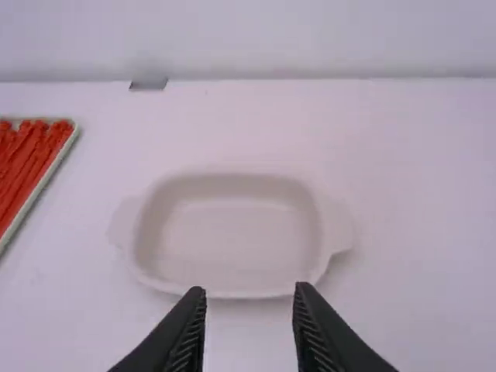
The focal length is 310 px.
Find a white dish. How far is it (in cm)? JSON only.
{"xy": [240, 232], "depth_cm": 33.5}
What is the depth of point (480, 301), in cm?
27.6
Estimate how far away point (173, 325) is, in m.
0.069
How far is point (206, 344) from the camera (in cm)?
26.7
